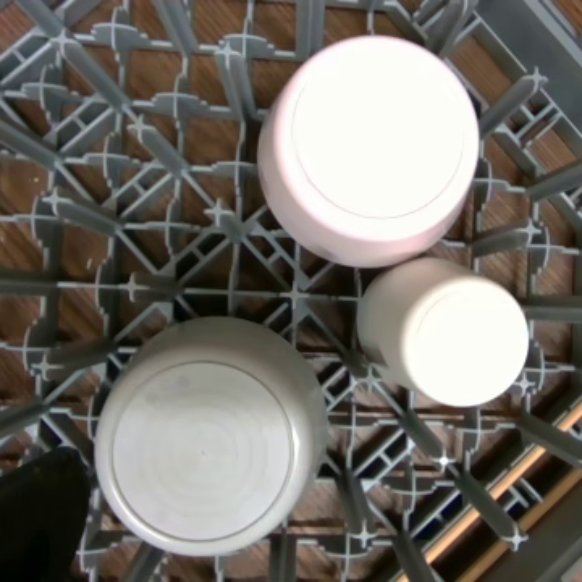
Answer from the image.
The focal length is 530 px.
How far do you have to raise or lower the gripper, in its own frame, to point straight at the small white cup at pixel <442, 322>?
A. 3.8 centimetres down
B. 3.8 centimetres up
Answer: A
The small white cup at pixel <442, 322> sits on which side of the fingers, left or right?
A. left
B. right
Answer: B
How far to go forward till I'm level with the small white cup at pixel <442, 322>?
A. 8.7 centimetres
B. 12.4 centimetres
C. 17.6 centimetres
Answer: B
